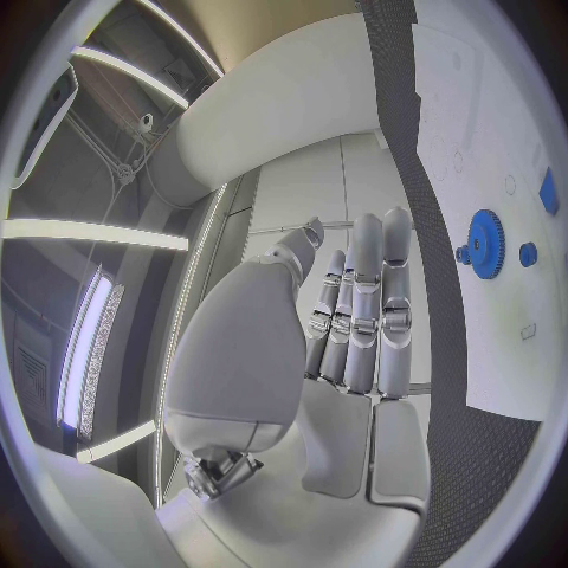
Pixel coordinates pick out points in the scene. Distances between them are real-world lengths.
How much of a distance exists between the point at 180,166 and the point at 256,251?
1072 mm

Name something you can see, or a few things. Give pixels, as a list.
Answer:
- blue gear (485, 243)

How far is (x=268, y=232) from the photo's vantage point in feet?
4.320

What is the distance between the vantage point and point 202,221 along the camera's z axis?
1554 millimetres

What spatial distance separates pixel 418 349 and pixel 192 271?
6.290 feet

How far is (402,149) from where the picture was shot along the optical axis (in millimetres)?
311

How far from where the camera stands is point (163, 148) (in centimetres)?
102.3

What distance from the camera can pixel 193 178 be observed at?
1.353m

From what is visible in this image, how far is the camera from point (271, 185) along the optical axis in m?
1.459

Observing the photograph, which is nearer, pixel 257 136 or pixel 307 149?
pixel 257 136

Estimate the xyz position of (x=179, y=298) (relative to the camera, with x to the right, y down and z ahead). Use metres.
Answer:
(-1.047, 0.104, 1.353)

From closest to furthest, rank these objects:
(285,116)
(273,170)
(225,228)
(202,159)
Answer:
(285,116)
(202,159)
(273,170)
(225,228)

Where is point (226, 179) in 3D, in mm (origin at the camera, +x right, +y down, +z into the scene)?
(-610, -858, 1420)

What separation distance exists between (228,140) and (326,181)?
2.836 ft

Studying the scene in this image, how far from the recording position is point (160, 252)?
4.898ft

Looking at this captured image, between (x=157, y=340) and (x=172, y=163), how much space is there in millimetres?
1430

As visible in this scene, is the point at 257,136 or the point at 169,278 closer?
the point at 257,136

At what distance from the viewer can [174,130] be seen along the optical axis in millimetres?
927
